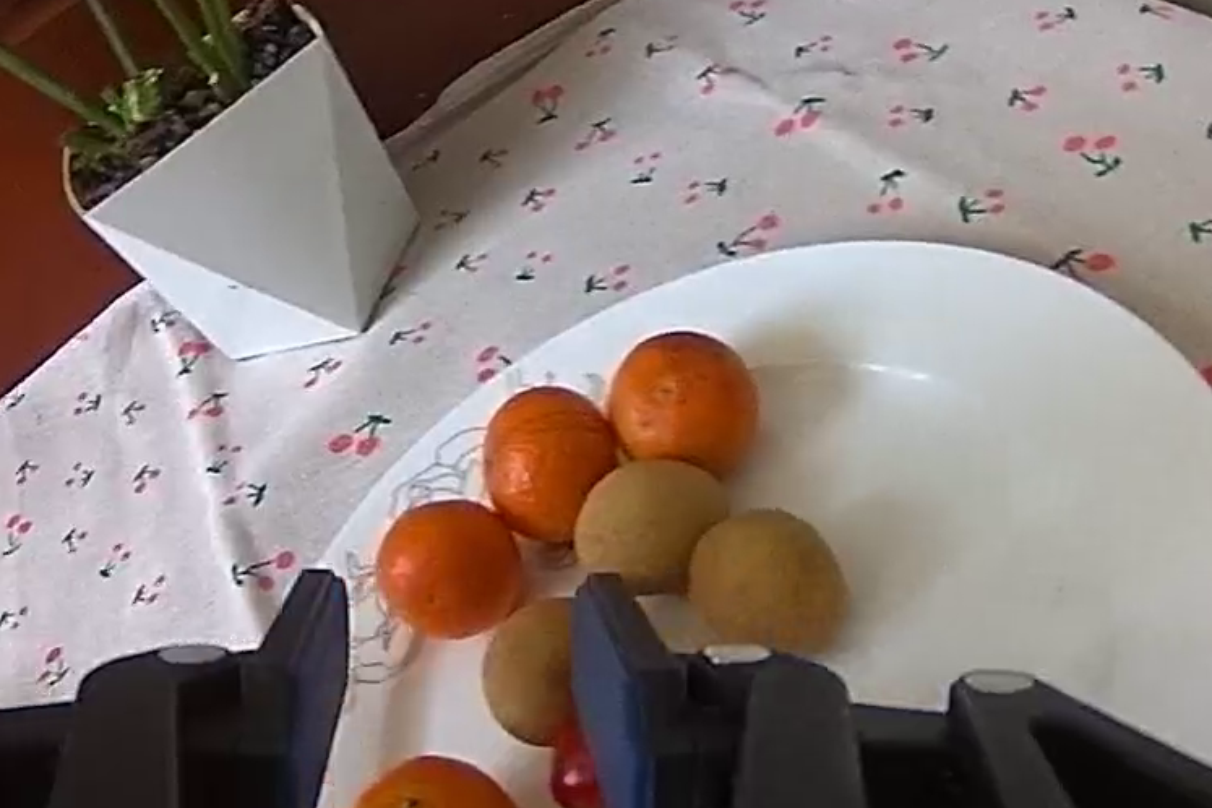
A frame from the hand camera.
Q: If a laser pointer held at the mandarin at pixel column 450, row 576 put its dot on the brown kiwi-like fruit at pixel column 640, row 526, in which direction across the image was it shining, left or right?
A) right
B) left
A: A
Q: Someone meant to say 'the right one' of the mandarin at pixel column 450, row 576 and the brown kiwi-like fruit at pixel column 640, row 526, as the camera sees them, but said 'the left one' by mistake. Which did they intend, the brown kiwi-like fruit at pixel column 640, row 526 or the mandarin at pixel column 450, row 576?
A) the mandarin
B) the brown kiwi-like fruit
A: B
